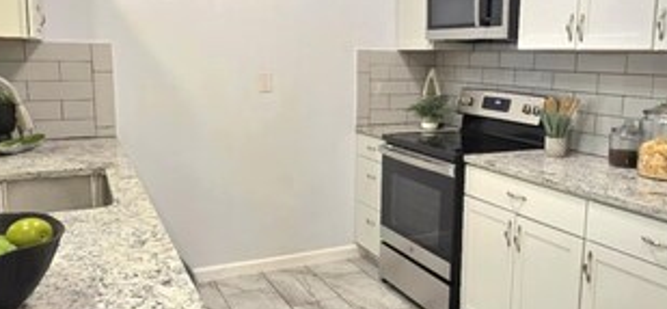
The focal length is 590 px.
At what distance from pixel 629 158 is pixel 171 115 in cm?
228

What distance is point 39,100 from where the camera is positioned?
297 cm

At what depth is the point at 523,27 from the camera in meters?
2.58

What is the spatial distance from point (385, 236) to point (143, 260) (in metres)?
2.17

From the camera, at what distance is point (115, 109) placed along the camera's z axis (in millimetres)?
3128

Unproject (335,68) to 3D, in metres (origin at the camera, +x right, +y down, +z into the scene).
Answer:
(0.02, -0.52, 3.54)

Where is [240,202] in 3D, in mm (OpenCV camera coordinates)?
(-526, 272, 3488)

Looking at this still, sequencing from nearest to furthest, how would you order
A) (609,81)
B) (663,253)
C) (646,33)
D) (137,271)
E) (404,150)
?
(137,271) → (663,253) → (646,33) → (609,81) → (404,150)

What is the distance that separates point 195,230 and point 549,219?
6.68 ft

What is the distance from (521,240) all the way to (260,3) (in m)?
1.94

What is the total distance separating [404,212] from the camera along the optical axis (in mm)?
3091

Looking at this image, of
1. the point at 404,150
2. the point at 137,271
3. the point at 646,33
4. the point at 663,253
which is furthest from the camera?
the point at 404,150

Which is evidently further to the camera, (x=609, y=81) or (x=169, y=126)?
(x=169, y=126)

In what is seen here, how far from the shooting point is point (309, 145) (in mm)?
3578

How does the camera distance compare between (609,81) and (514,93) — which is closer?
(609,81)

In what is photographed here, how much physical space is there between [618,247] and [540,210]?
0.37 metres

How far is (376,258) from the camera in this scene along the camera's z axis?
360 centimetres

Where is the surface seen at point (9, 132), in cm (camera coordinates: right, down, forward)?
(-145, -10, 278)

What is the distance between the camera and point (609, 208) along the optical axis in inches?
74.1

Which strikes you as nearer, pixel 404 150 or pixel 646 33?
pixel 646 33

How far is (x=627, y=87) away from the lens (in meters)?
2.49

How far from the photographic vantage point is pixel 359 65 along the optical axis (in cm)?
357

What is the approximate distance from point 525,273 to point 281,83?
179 cm
